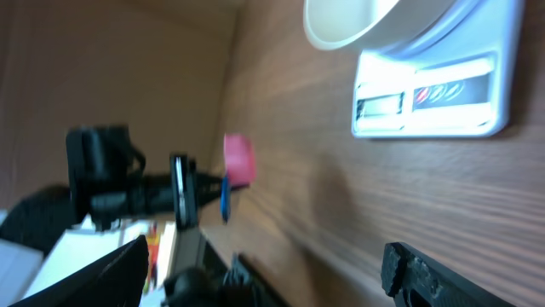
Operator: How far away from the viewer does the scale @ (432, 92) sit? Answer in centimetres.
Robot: The scale @ (432, 92) sits about 24.6cm away.
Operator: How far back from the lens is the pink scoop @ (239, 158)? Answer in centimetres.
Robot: Roughly 35.9cm.
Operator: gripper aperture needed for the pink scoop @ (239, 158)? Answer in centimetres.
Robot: roughly 4.0cm
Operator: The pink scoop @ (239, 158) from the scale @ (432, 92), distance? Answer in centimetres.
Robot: Around 22.5cm.
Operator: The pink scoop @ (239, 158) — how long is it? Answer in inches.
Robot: I'd put the pink scoop @ (239, 158) at 2.8in.
